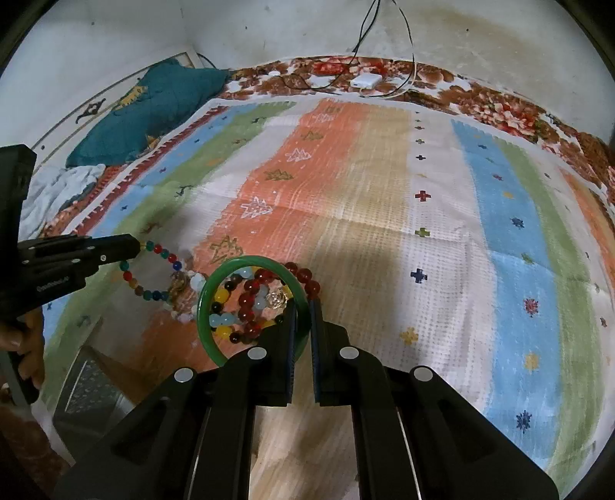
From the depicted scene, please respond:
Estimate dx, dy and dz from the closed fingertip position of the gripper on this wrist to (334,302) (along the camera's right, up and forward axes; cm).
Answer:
(2.2, -0.5, 6.4)

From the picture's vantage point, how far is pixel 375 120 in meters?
0.41

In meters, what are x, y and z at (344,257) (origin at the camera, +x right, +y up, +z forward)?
(0.035, -0.005, 0.219)

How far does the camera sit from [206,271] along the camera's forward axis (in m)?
0.23

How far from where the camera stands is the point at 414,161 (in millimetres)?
312

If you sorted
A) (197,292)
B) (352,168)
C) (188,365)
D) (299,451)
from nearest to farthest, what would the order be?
(299,451), (188,365), (197,292), (352,168)

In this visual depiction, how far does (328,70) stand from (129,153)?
68.7 centimetres

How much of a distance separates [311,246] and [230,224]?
103mm

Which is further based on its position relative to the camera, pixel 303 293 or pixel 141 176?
pixel 141 176

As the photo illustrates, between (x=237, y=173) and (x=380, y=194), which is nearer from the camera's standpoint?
(x=380, y=194)

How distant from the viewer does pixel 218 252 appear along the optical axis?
238 millimetres

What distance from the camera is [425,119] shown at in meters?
0.41

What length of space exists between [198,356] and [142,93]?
3.020 feet

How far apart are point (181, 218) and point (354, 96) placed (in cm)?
51.1

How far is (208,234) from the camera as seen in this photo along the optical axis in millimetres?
258

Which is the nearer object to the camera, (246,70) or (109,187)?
(109,187)

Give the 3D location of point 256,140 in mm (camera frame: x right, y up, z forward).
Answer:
(-92, 207, 397)

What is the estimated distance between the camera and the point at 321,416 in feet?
0.45

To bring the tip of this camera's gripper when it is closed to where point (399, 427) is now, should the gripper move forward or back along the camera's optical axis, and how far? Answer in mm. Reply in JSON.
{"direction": "back", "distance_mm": 85}

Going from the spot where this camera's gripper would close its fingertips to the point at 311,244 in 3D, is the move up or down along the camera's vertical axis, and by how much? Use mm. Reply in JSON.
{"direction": "up", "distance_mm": 44}

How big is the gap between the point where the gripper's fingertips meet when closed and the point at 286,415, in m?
0.08

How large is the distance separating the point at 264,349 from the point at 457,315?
16.5 cm

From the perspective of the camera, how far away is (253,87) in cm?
65.1

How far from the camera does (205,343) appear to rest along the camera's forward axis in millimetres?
115

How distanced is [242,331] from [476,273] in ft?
0.73

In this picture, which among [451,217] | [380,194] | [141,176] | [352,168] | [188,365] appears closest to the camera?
[188,365]

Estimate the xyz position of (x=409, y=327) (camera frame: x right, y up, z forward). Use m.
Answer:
(0.082, -0.061, 0.169)
